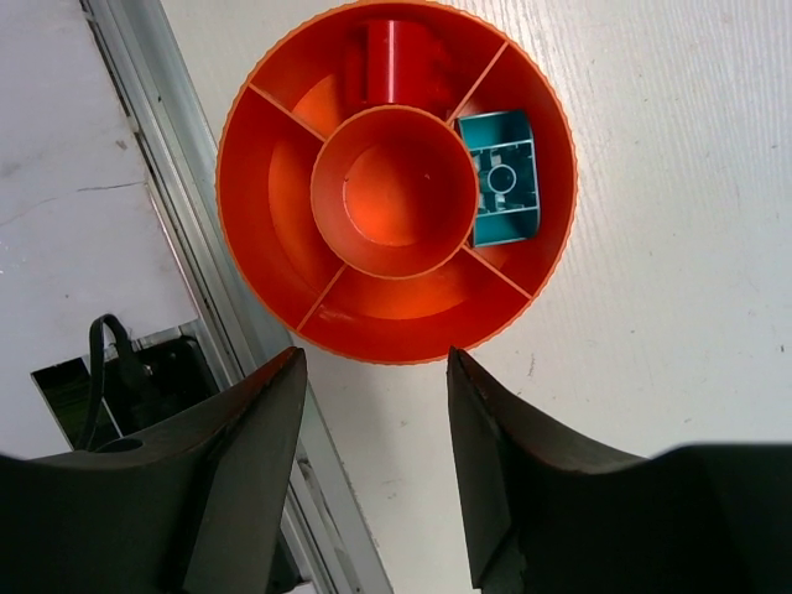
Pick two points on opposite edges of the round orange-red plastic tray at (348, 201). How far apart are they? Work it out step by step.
True size ≈ 14.7 cm
Opposite edges: (217, 181), (576, 181)
Size in pixels = 576 − 217 = 359 px
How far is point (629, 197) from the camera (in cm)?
28.9
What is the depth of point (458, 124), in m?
0.22
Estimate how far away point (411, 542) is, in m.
0.35
